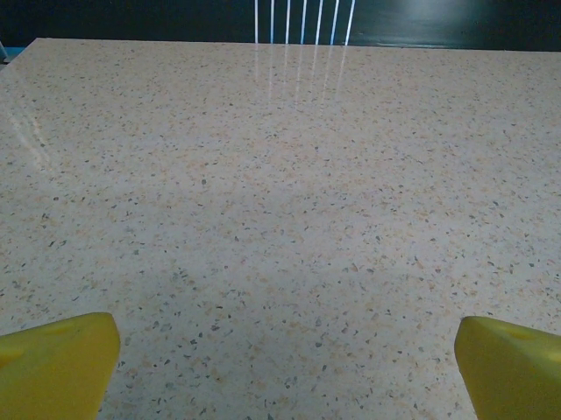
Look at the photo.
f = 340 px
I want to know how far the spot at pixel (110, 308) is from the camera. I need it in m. 0.180 metres
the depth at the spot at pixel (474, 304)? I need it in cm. 19.0 centimetres
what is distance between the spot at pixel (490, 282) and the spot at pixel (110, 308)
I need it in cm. 21.6 centimetres
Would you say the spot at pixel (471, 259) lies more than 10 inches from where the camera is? no
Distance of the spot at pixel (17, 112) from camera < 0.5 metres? yes
